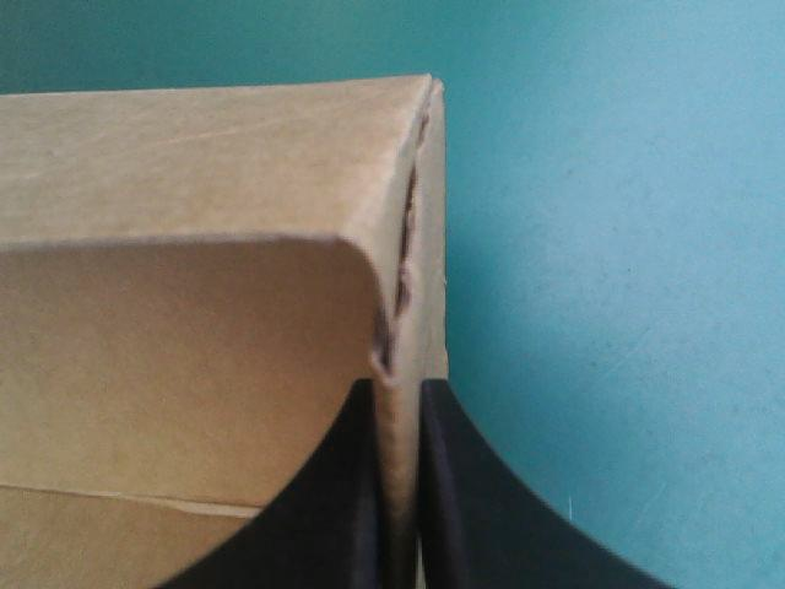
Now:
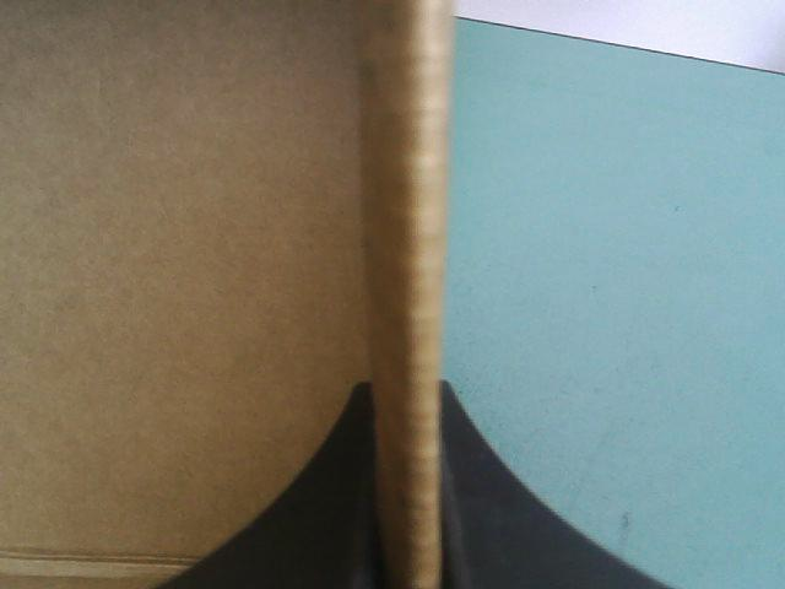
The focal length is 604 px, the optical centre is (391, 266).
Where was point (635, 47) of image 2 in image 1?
out of view
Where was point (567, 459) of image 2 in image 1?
[771, 484]
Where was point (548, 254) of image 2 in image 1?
out of view
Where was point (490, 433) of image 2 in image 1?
[638, 409]
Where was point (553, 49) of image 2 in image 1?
out of view
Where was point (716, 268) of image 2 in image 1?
out of view
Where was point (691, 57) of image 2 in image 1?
out of view
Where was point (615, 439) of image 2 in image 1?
out of view
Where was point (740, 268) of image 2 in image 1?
out of view
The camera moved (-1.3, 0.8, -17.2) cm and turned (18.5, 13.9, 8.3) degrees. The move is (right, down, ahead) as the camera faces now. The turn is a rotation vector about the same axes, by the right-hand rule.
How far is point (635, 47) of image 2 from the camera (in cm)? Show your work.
In image 1: out of view, so can't triangulate
Depth ≈ 50.4 cm
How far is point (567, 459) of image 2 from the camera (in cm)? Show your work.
In image 1: (771, 484)
Lens distortion: small
Corrected for the turn = (771, 484) rotated by (-18.5, -13.9, -8.3) degrees = (674, 641)
Disparity in y = 641 - 459 = 182 px
Pixels from centre = 641 - 266 = 375 px
Depth = (focal length · move down - pixels from centre · move ahead) / disparity = (604 · 0.8 - 375 · (-17.2)) / 182 = (483.2 - (-6450)) / 182 = 6933.2 / 182 = 38.1 cm
